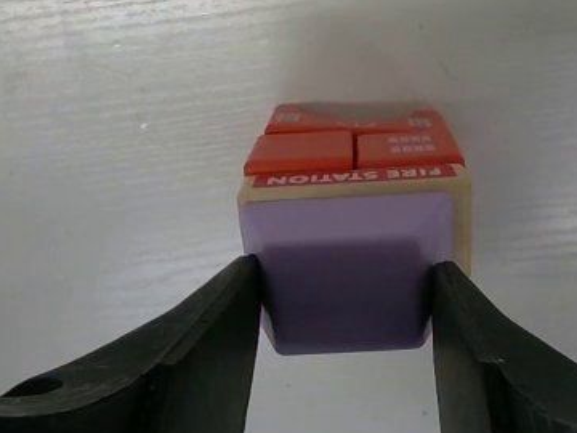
Question: Could you estimate how far the surface at (515, 69) is from the camera, in cm? Round it. Reply in plain English.
Answer: Close to 21 cm.

Question: Which of these is closer to the viewer: the surface at (515, 36) or the surface at (50, 172)? Reply in plain English.
Answer: The surface at (515, 36) is closer to the camera.

Question: How far back from the lens is the surface at (98, 313), in cm? Round it. Reply in plain English.
Answer: Around 27 cm.

Question: Report the depth value at the surface at (542, 382). In cm, please. Round it. Reply in plain English.
Answer: Close to 8 cm.

